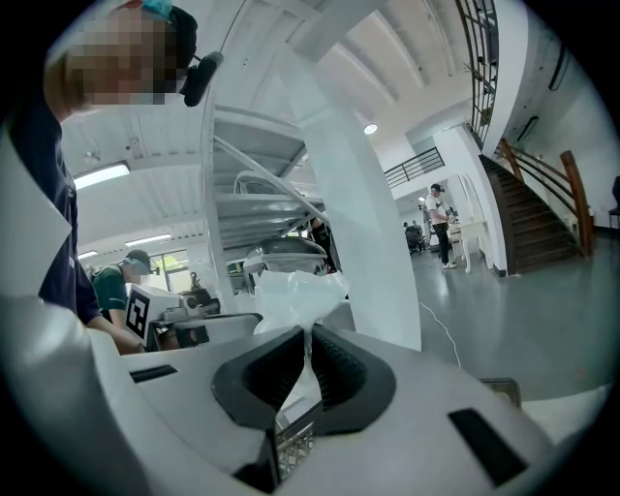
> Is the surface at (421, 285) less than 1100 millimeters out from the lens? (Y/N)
N.
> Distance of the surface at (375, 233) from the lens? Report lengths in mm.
434 millimeters.
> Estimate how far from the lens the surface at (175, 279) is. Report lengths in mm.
2952 millimeters.
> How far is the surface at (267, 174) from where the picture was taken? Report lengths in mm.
481 millimeters.
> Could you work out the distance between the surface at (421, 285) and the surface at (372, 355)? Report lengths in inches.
94 inches.
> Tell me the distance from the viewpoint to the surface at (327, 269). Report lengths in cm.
67 centimeters.
